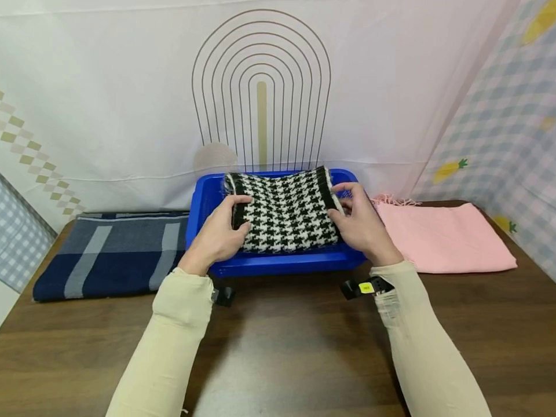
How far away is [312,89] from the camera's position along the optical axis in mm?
501

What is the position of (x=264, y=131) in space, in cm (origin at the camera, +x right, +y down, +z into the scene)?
(-2.7, -17.0, 55.2)

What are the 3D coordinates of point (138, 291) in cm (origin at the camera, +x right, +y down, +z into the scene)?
(-25.3, 16.6, 48.8)

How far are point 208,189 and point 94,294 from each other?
11.77 inches

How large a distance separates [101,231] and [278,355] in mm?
450

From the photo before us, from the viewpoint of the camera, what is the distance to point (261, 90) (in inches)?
19.35

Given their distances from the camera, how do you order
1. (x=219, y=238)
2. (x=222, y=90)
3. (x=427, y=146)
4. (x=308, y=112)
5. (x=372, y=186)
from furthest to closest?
1. (x=372, y=186)
2. (x=427, y=146)
3. (x=308, y=112)
4. (x=222, y=90)
5. (x=219, y=238)

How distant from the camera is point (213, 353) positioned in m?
0.429

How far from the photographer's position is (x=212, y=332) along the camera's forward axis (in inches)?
17.77

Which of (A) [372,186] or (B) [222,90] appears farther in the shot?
(A) [372,186]

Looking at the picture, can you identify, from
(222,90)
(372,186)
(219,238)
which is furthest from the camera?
(372,186)

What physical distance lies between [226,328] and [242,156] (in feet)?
1.213

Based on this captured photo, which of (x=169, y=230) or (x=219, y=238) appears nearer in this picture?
(x=219, y=238)

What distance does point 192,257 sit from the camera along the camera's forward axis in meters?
0.354

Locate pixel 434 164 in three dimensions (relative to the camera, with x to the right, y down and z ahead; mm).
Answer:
(344, -108, 630)

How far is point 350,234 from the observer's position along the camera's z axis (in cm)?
40.6

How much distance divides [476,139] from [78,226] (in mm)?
867

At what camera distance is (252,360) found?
42.0cm

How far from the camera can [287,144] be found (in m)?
0.580

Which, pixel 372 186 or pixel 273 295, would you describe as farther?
pixel 372 186

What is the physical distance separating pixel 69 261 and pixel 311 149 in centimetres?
54.2

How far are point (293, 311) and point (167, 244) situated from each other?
28.9cm

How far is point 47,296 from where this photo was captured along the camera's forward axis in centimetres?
46.0
